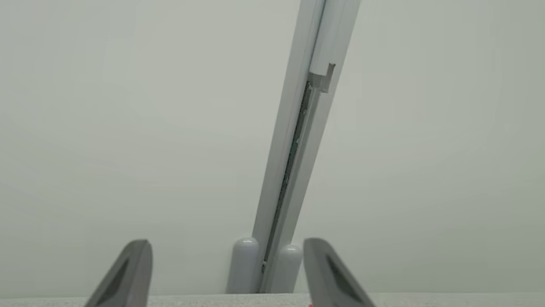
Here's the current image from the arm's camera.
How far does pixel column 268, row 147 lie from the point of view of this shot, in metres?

0.549

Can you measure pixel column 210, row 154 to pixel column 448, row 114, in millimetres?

343

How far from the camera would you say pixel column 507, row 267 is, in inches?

29.6

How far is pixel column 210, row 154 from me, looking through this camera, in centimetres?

52.6

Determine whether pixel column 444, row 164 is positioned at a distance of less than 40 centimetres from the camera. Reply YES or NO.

NO.

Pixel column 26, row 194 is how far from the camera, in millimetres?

473

